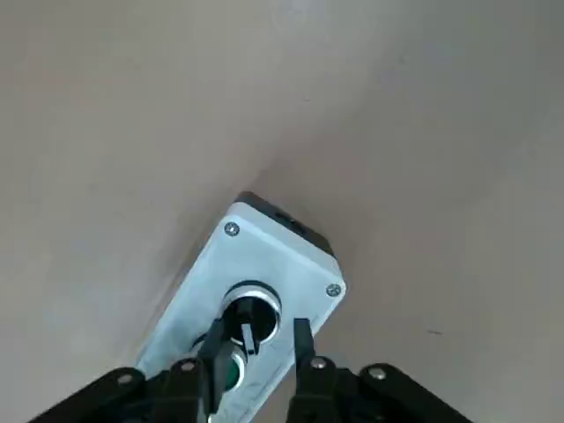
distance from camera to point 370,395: 3.8 in
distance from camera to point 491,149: 8.3 in
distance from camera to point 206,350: 4.8 in
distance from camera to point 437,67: 7.9 in
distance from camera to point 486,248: 8.9 in
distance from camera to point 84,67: 8.0 in
